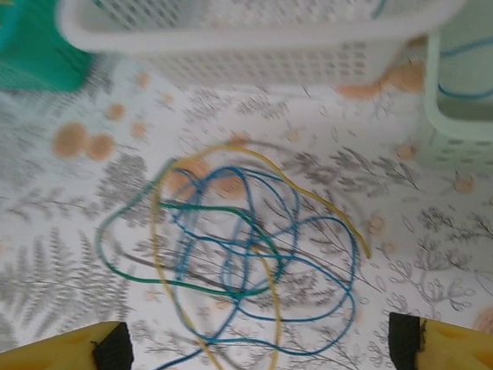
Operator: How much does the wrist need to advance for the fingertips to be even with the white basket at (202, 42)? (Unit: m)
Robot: Something like 0.153 m.
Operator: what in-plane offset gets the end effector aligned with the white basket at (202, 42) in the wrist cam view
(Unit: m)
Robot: Move the gripper 0.033 m left and 0.076 m up.
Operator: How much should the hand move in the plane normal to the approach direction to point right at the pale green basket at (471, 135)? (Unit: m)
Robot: The in-plane displacement from the gripper axis to the pale green basket at (471, 135) amounts to 0.109 m right and 0.032 m up.
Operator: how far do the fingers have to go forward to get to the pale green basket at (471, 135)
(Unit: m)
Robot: 0.100 m in the pointing direction.
